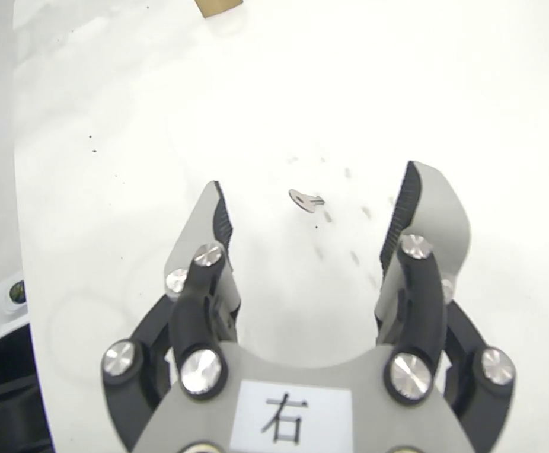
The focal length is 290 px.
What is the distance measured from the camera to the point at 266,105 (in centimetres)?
21.9

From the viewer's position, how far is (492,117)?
17.1 centimetres

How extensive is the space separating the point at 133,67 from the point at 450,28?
30.0 cm

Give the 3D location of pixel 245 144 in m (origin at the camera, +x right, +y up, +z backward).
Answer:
(-0.021, 0.063, -0.214)

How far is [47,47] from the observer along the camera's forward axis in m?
0.338

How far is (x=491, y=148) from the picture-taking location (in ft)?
0.546

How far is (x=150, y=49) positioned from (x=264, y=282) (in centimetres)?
26.7

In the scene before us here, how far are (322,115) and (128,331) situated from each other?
201 mm

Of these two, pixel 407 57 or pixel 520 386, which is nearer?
pixel 520 386

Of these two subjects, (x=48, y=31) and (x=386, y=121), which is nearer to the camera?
(x=386, y=121)

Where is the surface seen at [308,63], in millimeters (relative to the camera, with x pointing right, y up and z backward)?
(30, 138, -220)

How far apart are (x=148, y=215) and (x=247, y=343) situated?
0.118m

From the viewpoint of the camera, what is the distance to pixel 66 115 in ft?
0.932

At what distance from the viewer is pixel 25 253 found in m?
0.248

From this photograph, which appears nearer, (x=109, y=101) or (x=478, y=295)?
(x=478, y=295)

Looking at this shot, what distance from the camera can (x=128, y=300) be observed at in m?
0.208

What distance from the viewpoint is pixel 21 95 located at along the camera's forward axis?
0.319 meters

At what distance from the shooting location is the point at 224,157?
21.7 centimetres

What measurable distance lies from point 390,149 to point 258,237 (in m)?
0.107

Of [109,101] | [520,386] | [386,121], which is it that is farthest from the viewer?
[109,101]

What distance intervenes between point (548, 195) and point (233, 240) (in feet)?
0.639

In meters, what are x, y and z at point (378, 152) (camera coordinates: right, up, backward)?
(0.072, 0.051, -0.185)

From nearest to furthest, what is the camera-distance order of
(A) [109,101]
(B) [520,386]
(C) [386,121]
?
(B) [520,386], (C) [386,121], (A) [109,101]
